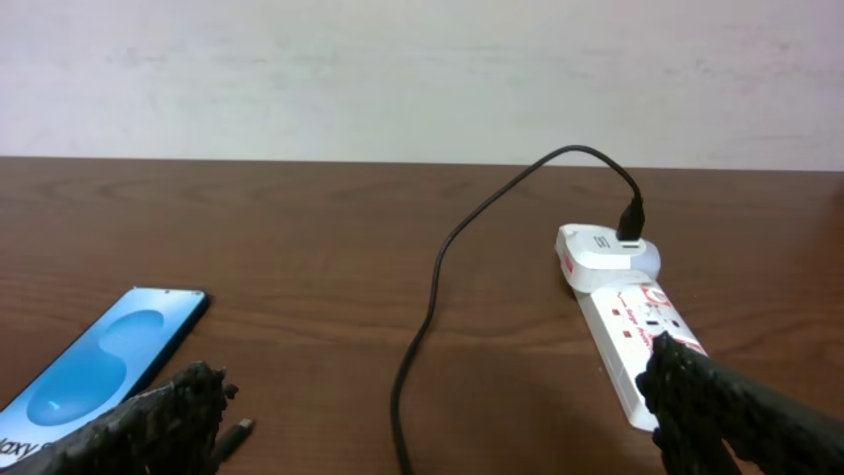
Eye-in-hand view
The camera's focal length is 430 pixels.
the white adapter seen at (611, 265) approach depth from fingertips (inches) = 8.8
the phone along-axis offset from fingertips (inches) = 6.1
sideways move to the white adapter (inches; positive means right) = +5.9
the phone horizontal offset from tool tip (inches; positive means right) = -8.5
